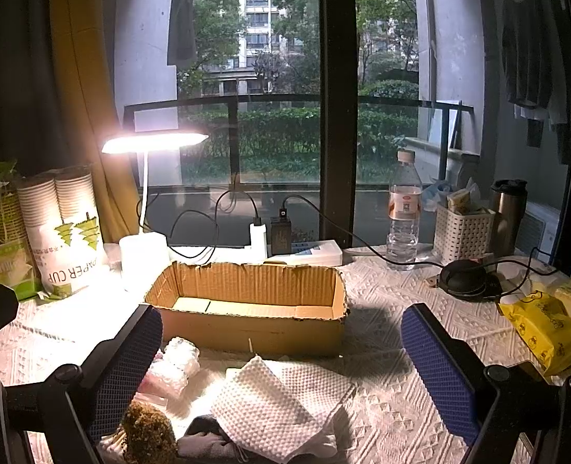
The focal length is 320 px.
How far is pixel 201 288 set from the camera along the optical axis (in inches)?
19.53

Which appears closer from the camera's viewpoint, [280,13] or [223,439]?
[223,439]

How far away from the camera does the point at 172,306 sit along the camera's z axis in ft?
1.565

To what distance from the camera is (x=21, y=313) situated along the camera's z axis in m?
0.399

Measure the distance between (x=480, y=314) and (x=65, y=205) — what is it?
0.708m

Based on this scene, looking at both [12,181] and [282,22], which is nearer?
[12,181]

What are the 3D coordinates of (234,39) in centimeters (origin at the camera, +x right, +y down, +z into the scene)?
(-11.4, -43.5, 62.6)

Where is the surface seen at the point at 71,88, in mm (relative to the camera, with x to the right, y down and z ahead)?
(-419, -274, 478)

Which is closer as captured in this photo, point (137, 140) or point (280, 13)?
point (137, 140)

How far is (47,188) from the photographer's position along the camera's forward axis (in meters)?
0.419

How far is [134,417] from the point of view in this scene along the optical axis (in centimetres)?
22.3

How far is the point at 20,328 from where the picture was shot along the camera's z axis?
36.6 centimetres

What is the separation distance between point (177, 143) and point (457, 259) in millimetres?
539

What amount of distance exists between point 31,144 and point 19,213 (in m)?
0.209

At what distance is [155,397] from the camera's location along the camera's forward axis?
285mm

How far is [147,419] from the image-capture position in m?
0.229

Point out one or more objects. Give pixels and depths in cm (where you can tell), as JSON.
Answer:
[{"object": "open cardboard box", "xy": [249, 307], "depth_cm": 48.7}, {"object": "water bottle", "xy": [404, 208]}, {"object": "brown fuzzy ball", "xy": [147, 439], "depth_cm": 21.6}, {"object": "grey cloth", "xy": [212, 442], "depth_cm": 24.2}, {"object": "lit desk lamp", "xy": [151, 143], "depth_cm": 40.6}, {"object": "white textured towel", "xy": [280, 405], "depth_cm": 26.5}]

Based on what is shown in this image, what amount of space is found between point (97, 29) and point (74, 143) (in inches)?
9.39
